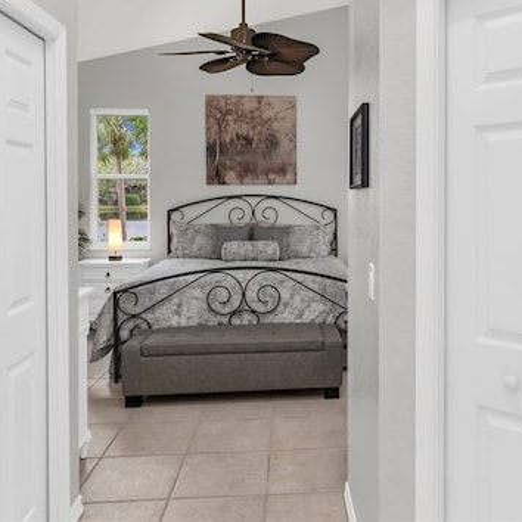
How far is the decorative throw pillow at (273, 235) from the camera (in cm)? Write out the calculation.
Opposite edges: (251, 234), (289, 234)
Physical size ≈ 37.1 cm
Apparent size = 289 - 251 = 38 px
Focal length ≈ 590 px
Distance from the camera = focal length * physical size / apparent size = 590 * 37.1 / 38 = 576.0 cm
